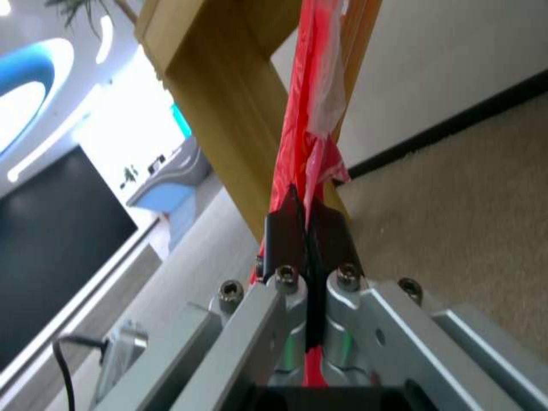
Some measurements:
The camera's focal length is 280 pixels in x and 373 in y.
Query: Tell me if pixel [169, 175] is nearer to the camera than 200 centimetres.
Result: Nope.
